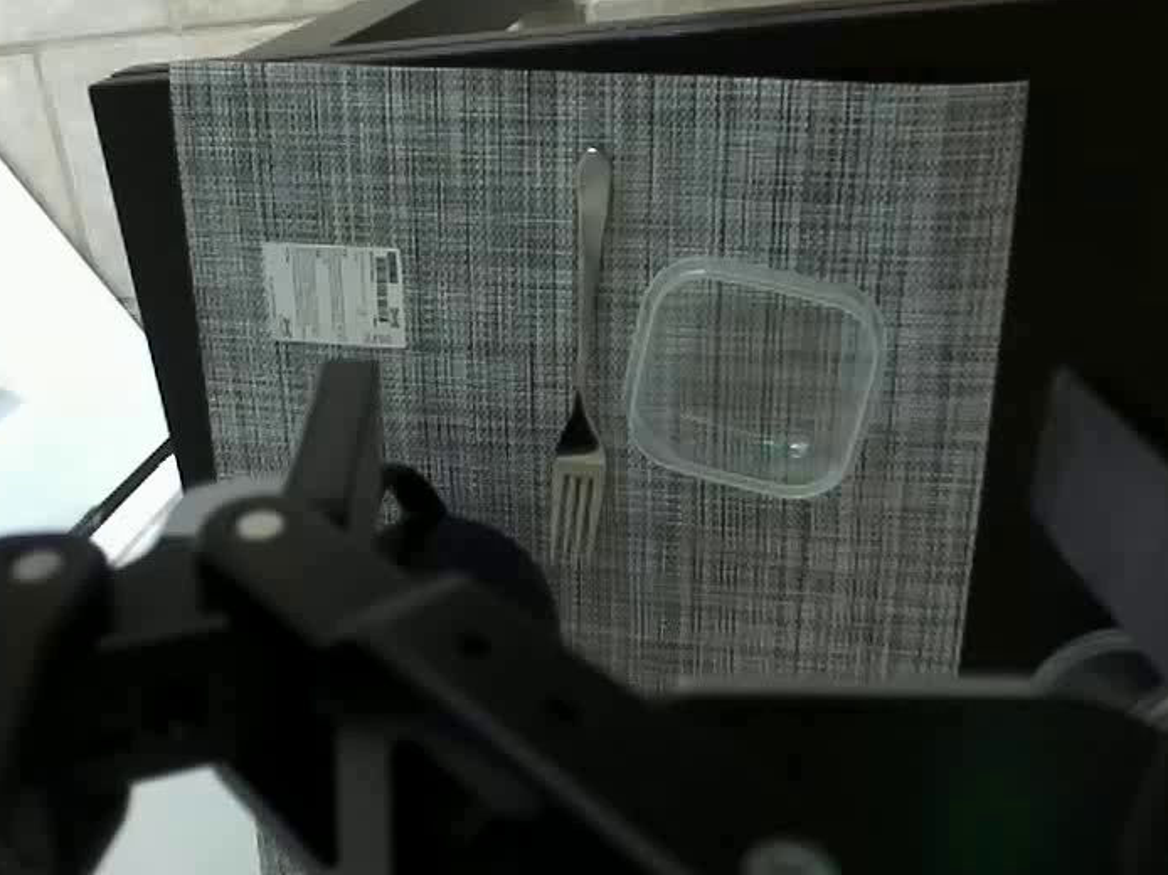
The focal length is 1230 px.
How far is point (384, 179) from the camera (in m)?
0.500
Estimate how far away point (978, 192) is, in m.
0.441
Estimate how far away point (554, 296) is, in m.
0.499
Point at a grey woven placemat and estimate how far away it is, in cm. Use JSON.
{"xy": [480, 170], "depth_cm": 48.8}
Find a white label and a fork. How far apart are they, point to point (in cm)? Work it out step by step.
White label: at (335, 293), depth ≈ 52.4 cm
Fork: at (584, 337), depth ≈ 49.9 cm
Gap in the image plane ≈ 10.5 cm
Depth gap = 52.4 - 49.9 = 2.5 cm
Total distance = √(gap in the image plane² + depth gap²) = √(10.5² + 2.5²) = 10.8 cm
